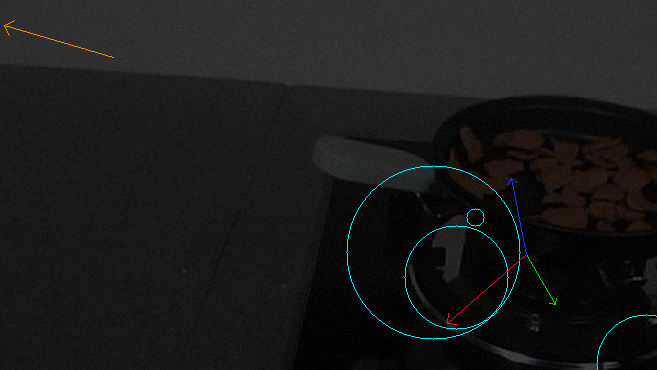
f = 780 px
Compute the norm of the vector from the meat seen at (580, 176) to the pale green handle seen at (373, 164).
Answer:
14.5 centimeters.
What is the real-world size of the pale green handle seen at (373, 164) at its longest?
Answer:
6.0 centimeters.
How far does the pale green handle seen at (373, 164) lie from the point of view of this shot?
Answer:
37.1 centimeters.
